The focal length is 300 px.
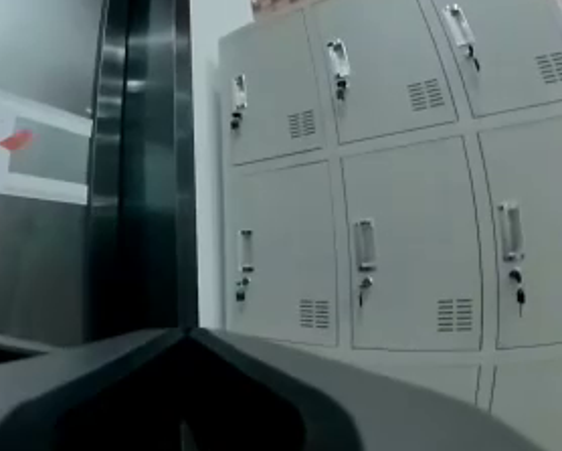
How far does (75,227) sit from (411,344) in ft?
2.58

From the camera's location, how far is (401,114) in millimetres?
644

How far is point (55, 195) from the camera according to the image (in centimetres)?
57.6

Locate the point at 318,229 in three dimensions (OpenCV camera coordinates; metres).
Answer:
(0.085, 0.010, 0.716)

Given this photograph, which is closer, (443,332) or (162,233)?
(443,332)

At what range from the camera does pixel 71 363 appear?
2.83 inches

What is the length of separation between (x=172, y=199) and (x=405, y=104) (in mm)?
561

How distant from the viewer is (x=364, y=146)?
676mm

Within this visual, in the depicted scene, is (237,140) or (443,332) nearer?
(443,332)

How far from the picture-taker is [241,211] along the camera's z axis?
0.80 m

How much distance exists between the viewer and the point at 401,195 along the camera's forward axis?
645 millimetres

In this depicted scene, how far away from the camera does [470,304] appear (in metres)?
0.59

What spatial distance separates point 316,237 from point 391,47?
18.56 inches

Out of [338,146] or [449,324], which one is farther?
[338,146]

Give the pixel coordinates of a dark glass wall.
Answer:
(13, 130)

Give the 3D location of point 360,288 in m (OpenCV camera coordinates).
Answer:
(0.171, 0.134, 0.674)

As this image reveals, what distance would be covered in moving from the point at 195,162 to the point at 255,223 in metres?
0.22

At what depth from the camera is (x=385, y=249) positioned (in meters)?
0.66
